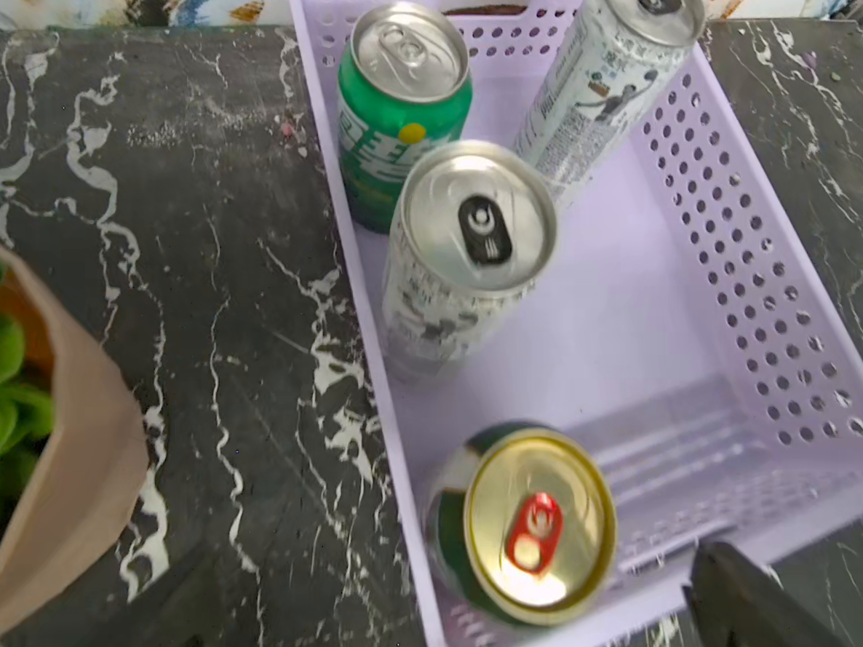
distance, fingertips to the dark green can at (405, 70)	19.1 centimeters
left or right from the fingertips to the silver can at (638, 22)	right
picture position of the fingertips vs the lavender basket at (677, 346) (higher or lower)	lower
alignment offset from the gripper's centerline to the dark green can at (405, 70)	left: 2.7 centimeters, then up: 7.2 centimeters
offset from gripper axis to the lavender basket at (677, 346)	right: 14.5 centimeters, then down: 9.4 centimeters
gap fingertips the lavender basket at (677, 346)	27.9 centimeters
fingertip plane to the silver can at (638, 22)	18.5 centimeters
